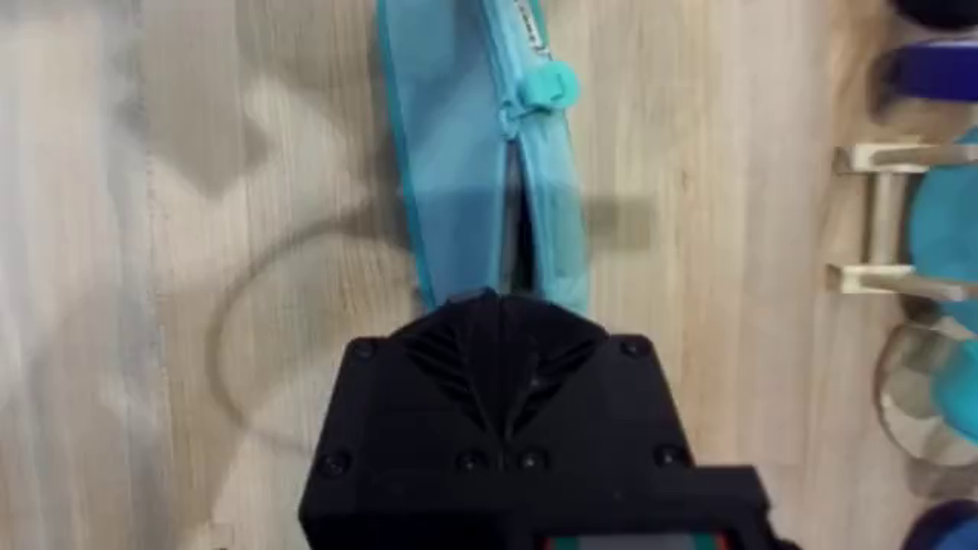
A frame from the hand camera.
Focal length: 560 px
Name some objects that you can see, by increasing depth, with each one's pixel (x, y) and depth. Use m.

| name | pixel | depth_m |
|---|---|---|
| dark blue object | [948, 69] | 0.260 |
| teal plate | [943, 217] | 0.300 |

